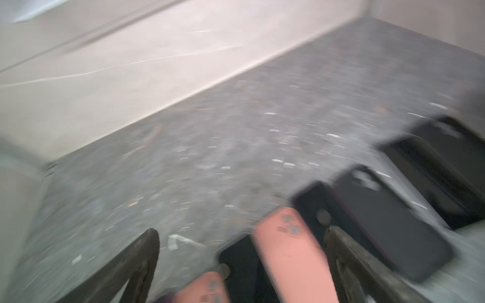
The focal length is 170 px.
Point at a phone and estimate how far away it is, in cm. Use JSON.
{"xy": [241, 264], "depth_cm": 25.9}
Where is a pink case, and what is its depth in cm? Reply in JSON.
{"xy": [288, 251], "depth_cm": 25.7}
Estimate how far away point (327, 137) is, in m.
0.356
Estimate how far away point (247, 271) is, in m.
0.253
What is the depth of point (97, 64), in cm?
43.6
